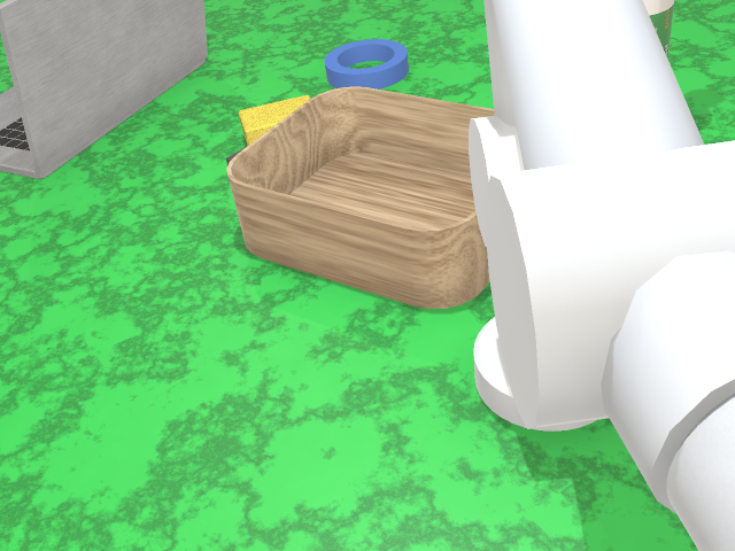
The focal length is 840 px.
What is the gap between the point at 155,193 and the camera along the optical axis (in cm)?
93.5

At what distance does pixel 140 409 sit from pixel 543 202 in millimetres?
500

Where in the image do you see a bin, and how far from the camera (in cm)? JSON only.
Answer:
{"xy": [373, 177], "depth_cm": 90.1}

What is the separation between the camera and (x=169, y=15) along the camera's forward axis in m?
1.094

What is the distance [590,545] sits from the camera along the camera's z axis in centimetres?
52.7

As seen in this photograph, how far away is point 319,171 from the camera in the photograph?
92.4 centimetres

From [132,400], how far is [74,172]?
0.418 m

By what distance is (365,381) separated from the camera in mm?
664

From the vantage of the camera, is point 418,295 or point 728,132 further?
point 728,132

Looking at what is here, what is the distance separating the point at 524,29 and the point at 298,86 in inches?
31.12

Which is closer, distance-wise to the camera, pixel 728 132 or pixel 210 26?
pixel 728 132

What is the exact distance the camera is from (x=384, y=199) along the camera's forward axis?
0.864m

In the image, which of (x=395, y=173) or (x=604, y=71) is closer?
(x=604, y=71)

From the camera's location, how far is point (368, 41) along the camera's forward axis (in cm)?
114.0

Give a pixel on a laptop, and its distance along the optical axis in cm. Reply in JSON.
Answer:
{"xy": [87, 71], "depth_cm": 99.3}

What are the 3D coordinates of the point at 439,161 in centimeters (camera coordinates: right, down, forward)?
(7.6, -12.1, 89.3)

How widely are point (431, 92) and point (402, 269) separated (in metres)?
0.411

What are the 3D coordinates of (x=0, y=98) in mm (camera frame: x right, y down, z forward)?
(-510, -246, 1169)

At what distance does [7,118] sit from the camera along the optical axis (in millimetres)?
1112
